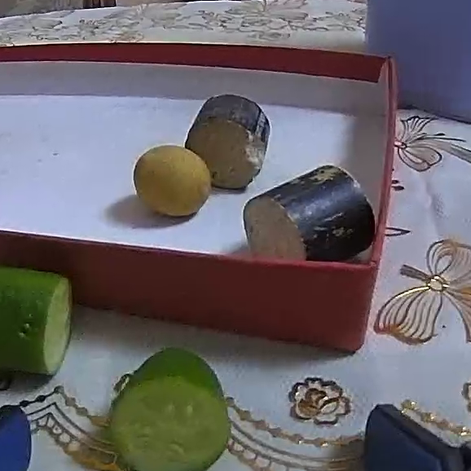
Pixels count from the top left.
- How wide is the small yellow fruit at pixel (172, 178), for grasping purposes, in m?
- About 0.032 meters, judging by the image.
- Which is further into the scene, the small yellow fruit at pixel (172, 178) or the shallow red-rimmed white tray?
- The shallow red-rimmed white tray, I'd say.
